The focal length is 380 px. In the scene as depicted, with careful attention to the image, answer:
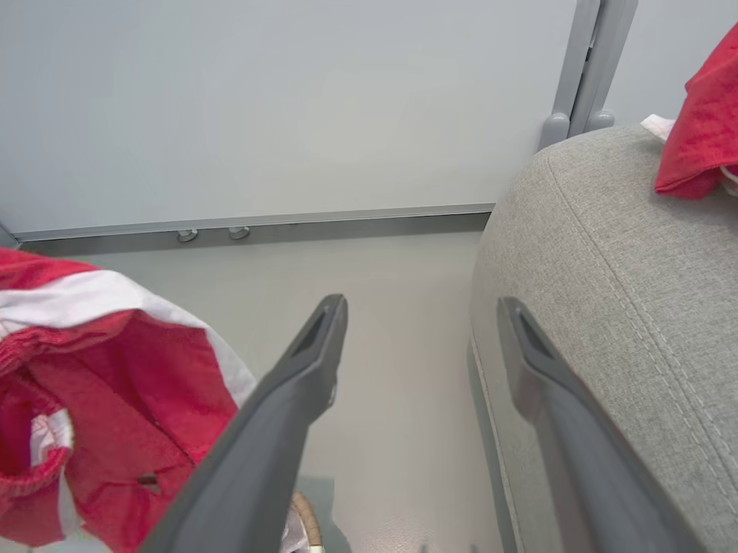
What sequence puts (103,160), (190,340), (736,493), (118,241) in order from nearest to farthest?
1. (736,493)
2. (190,340)
3. (103,160)
4. (118,241)

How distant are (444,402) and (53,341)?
43.1 cm

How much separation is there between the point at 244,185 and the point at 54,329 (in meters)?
0.514

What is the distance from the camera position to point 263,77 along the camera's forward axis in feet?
1.712

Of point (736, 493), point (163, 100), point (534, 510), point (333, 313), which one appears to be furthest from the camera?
point (163, 100)

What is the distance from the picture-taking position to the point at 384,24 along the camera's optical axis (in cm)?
47.0

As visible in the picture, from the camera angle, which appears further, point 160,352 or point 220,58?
point 220,58

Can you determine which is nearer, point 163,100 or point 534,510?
point 534,510

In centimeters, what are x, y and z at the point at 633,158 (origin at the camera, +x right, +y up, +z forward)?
(18.9, 8.5, 24.9)

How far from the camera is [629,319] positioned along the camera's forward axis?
18.7cm

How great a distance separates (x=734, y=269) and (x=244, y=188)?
0.638 meters

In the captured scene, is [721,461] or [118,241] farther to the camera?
[118,241]

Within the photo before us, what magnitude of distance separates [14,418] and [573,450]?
23.9 centimetres

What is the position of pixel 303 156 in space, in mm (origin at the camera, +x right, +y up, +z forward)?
(-102, 190, 607)

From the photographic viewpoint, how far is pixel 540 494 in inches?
9.23

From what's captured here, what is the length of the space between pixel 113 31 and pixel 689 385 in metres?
0.672

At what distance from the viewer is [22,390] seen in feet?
0.605

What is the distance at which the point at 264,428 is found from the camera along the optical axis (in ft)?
0.233

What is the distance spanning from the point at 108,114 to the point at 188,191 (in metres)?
0.150

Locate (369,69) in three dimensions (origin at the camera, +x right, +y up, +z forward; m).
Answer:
(0.001, 0.281, 0.509)

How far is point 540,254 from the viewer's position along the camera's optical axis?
0.850ft

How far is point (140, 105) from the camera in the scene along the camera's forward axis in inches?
21.84

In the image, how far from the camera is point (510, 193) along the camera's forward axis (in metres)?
0.332
